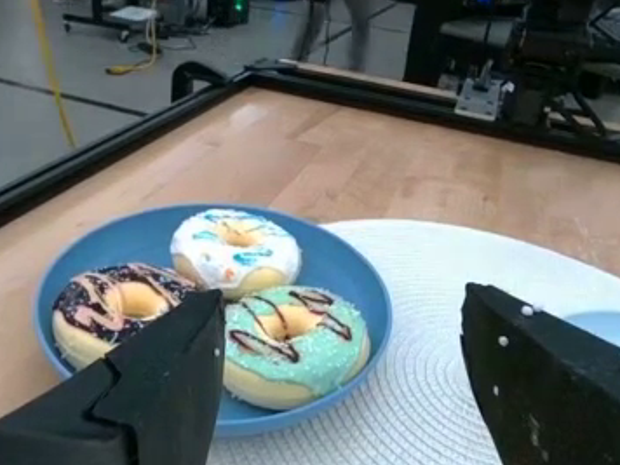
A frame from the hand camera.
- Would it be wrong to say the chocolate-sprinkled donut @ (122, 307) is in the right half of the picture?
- Yes
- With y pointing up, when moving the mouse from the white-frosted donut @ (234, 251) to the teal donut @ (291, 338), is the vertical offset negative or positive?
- Negative
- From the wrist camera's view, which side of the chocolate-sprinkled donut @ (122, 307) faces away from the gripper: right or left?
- Left
